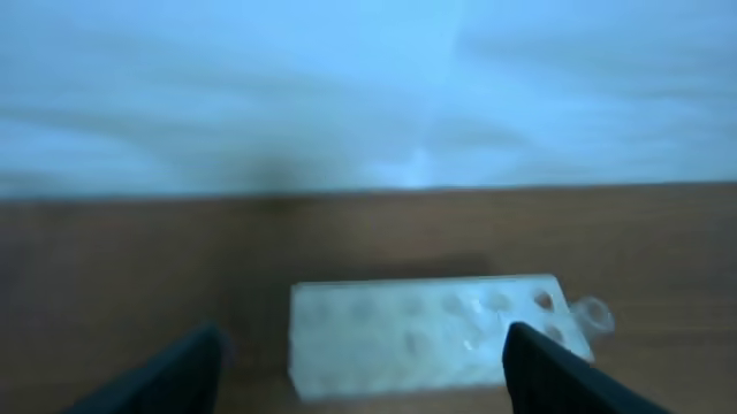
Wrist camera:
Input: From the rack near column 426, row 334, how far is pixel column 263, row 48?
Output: Approx. 0.219 m.
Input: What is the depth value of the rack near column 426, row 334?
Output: Approx. 0.233 m.
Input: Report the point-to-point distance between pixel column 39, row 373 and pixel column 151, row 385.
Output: Approx. 0.314 m.
